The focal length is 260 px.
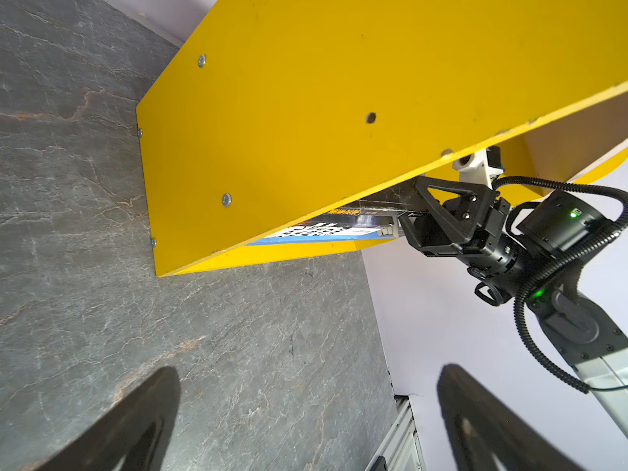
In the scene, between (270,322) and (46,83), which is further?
(270,322)

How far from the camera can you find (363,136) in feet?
0.503

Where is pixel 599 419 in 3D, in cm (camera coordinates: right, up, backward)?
(57.1, -34.5, -55.7)

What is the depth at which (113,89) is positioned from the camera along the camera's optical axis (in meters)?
0.301

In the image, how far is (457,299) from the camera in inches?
26.44

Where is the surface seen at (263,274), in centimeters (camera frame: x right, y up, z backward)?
(-8.2, -5.8, -42.3)

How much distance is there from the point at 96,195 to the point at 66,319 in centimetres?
11.5

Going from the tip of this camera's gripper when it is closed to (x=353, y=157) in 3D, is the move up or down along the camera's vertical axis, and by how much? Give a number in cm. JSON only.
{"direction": "up", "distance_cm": 9.3}

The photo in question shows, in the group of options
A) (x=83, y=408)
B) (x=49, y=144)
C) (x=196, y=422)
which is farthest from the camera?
(x=196, y=422)

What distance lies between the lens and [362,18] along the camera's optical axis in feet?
0.501

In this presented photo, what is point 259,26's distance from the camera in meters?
0.199

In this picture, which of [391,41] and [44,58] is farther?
[44,58]

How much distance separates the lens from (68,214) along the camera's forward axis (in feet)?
0.786

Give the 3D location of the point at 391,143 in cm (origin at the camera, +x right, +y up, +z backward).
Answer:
(4.2, 4.7, -14.5)

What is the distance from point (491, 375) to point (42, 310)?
816 mm

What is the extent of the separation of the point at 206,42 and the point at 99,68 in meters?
0.162

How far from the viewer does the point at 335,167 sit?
0.537 ft

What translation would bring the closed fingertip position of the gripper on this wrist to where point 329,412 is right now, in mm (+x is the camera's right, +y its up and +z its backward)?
(30, -239, -373)

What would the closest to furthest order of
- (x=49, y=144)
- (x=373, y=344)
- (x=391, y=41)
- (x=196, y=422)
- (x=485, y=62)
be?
(x=485, y=62) → (x=391, y=41) → (x=49, y=144) → (x=196, y=422) → (x=373, y=344)

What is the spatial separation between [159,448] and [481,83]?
182mm

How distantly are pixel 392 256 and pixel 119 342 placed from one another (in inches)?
24.98

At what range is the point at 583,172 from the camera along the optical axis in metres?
0.293

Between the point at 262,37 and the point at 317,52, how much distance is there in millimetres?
58

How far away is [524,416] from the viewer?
2.027 ft

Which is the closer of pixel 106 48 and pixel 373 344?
pixel 106 48

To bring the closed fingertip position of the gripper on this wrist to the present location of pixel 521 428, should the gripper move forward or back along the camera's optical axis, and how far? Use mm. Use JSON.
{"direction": "back", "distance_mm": 27}

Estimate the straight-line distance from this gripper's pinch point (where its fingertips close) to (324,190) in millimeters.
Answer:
107
